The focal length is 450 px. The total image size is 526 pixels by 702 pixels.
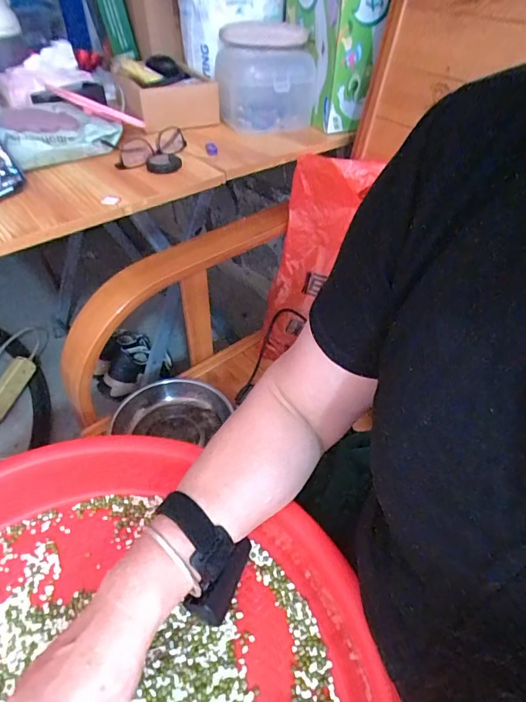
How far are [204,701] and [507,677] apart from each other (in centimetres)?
25.4

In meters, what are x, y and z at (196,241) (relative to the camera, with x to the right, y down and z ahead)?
(-0.109, -0.178, 0.731)

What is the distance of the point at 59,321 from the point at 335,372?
1.251 m

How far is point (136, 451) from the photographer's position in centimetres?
46.3

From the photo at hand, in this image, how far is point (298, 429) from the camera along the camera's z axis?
0.387m

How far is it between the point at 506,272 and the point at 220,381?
0.621 metres

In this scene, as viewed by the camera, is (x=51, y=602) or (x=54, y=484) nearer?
(x=51, y=602)

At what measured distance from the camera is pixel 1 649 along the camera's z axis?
394 millimetres

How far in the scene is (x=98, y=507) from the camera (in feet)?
1.600

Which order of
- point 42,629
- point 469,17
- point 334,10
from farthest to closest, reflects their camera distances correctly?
point 334,10 > point 469,17 > point 42,629

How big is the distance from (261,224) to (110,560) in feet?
1.809

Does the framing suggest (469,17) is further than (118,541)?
Yes

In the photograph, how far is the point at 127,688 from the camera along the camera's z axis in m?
0.291

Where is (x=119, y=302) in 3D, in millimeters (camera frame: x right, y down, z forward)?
(-205, -70, 642)

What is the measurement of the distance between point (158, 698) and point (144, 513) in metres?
0.170

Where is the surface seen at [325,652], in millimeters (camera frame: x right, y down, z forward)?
(53, 252, 376)

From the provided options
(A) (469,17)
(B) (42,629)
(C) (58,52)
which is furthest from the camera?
(C) (58,52)

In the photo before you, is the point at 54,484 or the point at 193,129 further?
the point at 193,129

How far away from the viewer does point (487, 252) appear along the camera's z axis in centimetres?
21.6

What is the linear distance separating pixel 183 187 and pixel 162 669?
0.571 m

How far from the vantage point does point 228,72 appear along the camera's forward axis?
0.779 metres

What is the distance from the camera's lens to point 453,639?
0.224m

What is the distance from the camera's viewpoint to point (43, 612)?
0.410 m
